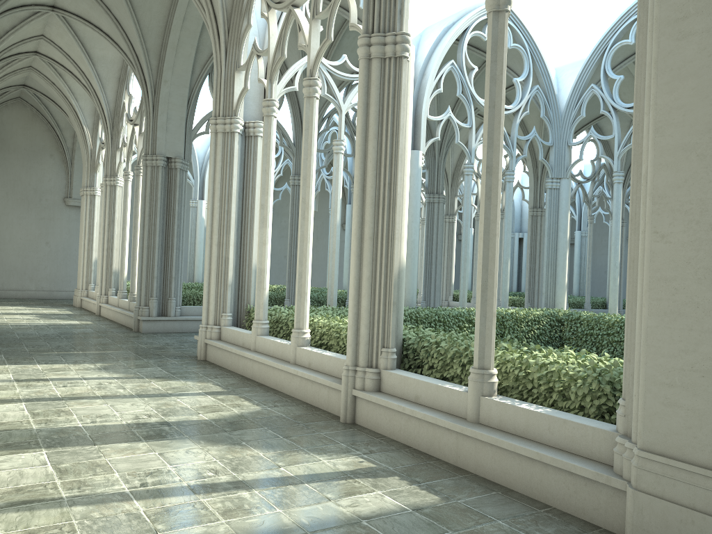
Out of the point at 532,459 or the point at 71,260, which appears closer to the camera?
the point at 532,459

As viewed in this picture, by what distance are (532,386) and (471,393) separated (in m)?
0.59

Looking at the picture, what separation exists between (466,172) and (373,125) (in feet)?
24.2

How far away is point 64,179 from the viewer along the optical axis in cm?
2484

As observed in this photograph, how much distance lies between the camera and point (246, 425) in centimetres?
615

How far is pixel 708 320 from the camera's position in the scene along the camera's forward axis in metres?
3.38

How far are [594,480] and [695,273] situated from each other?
148 centimetres

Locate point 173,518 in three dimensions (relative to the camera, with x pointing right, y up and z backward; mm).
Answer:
(-1127, -1552, -3806)

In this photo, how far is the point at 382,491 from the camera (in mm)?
4441

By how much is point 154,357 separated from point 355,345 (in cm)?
518

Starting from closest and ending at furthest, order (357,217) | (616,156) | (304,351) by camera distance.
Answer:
(357,217), (304,351), (616,156)

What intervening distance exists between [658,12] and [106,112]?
17.0 metres

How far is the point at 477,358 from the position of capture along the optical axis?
5.18m

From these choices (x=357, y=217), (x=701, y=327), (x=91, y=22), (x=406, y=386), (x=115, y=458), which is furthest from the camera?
(x=91, y=22)

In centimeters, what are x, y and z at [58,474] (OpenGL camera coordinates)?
(-217, -151, -450)

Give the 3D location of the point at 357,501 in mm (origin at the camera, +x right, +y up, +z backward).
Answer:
(12, -1605, -4217)

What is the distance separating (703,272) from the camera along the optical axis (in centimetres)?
342

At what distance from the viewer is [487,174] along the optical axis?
204 inches

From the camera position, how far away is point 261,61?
9551 mm

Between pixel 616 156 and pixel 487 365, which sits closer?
pixel 487 365

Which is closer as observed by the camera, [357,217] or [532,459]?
[532,459]

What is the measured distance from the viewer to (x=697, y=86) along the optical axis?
11.4ft

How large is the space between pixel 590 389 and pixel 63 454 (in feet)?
13.8
